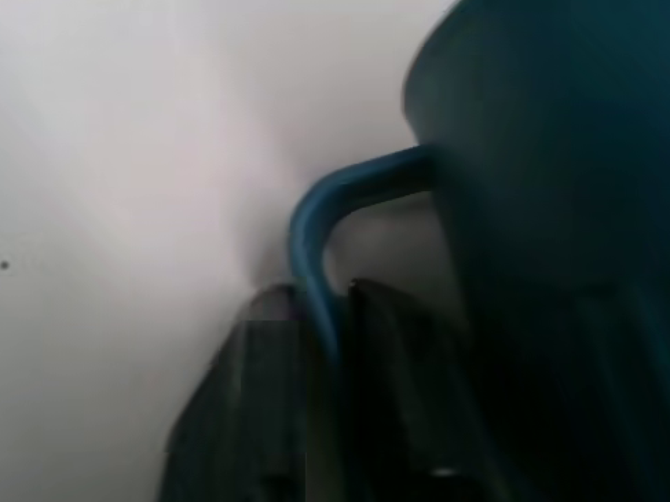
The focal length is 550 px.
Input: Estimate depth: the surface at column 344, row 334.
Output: 84mm
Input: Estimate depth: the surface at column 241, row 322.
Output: 76mm
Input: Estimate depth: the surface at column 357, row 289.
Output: 85mm
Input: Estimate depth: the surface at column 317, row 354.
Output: 84mm
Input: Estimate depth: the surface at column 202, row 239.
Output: 105mm
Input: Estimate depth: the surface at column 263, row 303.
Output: 81mm
